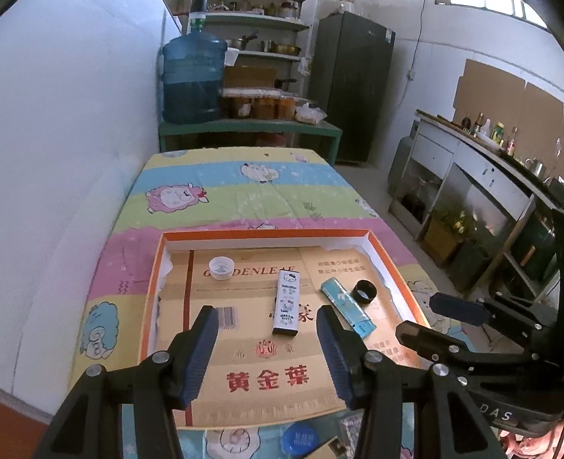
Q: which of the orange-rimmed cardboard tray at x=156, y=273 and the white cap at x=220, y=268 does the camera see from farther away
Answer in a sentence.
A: Of the orange-rimmed cardboard tray at x=156, y=273 and the white cap at x=220, y=268, the one sitting further away is the white cap.
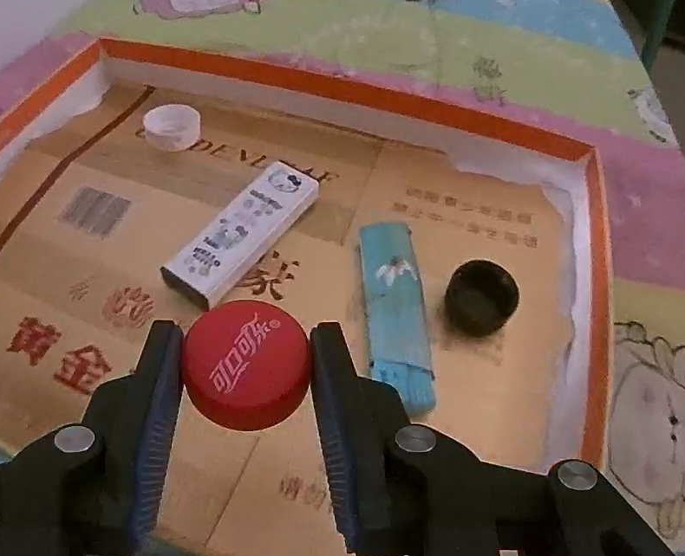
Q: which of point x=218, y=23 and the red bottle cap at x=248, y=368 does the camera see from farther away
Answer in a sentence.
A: Of point x=218, y=23 and the red bottle cap at x=248, y=368, the one sitting further away is point x=218, y=23.
